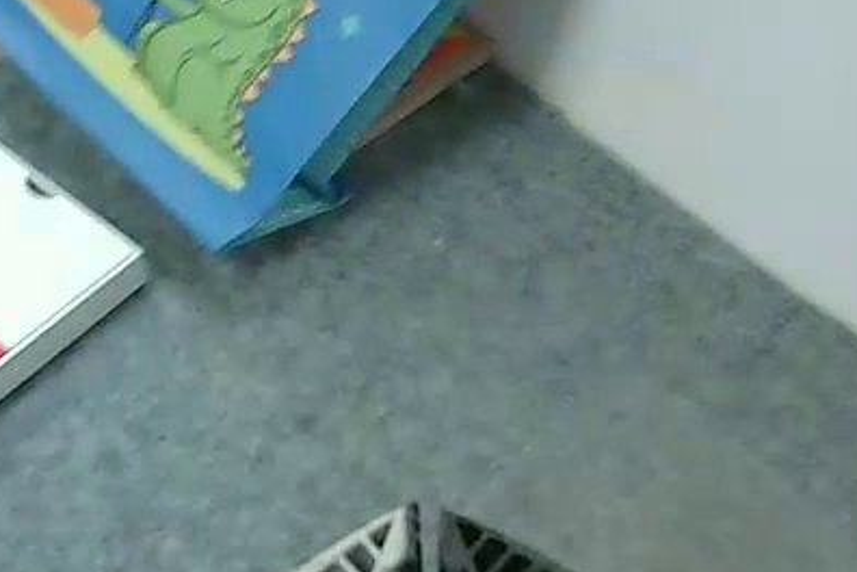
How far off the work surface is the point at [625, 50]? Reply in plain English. Its height is 50mm.
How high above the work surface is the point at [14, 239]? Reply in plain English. It's 22mm up.
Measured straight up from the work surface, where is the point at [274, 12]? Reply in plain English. Its height is 81mm.
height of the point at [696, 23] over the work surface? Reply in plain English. Its height is 86mm.
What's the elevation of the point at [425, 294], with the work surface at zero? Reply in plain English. Its height is 0mm.
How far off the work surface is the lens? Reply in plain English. The camera is at 371mm.
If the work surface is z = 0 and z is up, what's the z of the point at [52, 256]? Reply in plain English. It's 23mm up.
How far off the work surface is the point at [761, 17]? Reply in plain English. It's 108mm up.
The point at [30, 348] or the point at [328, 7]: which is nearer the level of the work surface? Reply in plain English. The point at [30, 348] is lower.
